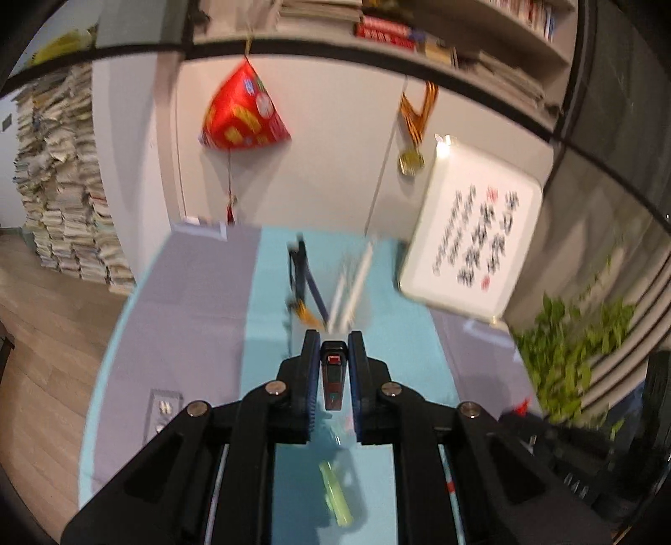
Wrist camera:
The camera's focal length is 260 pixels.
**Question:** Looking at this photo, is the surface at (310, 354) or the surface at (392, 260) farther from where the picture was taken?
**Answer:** surface at (392, 260)

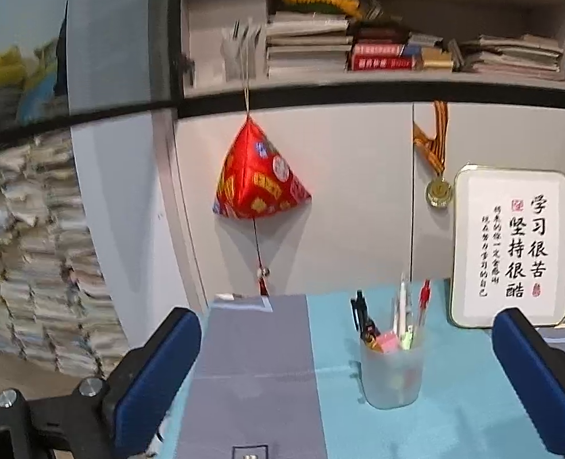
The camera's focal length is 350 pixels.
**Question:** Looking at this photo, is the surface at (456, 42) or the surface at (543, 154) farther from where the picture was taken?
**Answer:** surface at (456, 42)

